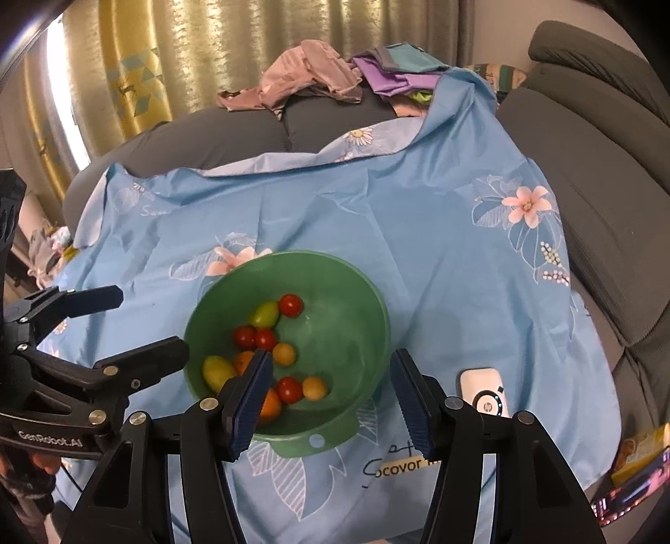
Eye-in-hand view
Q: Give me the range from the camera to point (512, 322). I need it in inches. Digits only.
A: 11.9
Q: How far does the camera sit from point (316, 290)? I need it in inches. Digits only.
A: 12.3
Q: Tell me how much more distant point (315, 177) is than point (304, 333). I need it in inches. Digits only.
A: 9.2
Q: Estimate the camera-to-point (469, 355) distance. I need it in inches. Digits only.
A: 11.0
